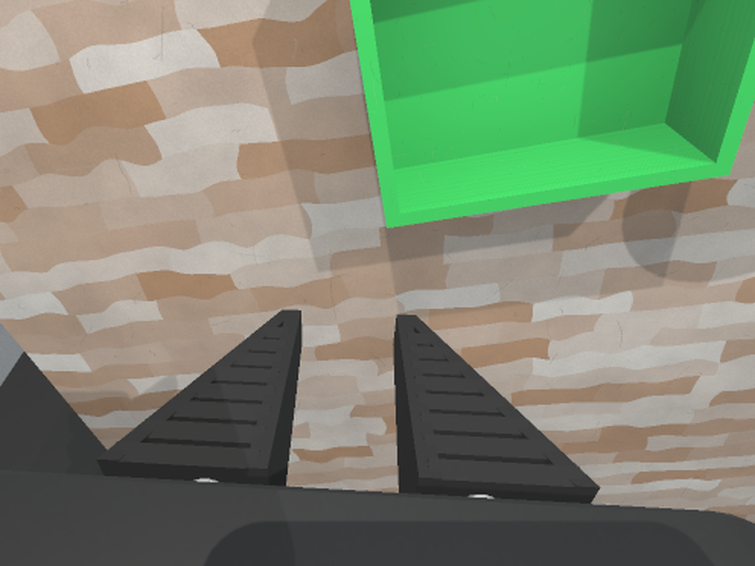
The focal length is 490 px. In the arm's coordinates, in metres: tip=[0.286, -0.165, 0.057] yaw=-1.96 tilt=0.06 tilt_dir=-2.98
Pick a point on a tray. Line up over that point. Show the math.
Tray: at (548, 15)
Where the gripper would land: (346, 132)
Error right in the image ≈ 0.065 m
Error up in the image ≈ 0.043 m
Image right, in the arm's axes = (cos(yaw), sin(yaw)) = (cos(-1.96), sin(-1.96)) = (-0.379, -0.925)
Image up, in the arm's axes = (-sin(yaw), cos(yaw)) = (0.925, -0.379)
Move = error right · image right + error up · image up = 0.065 · (-0.379, -0.925) + 0.043 · (0.925, -0.379) = (0.015, -0.076) m
New position = tip + move = (0.286, -0.165) + (0.015, -0.076) = (0.301, -0.241) m
Distance to move = √(0.015² + (-0.076)²) = 0.077 m
Lined up already (within 0.02 m)? 0.077 ≥ 0.02, so no
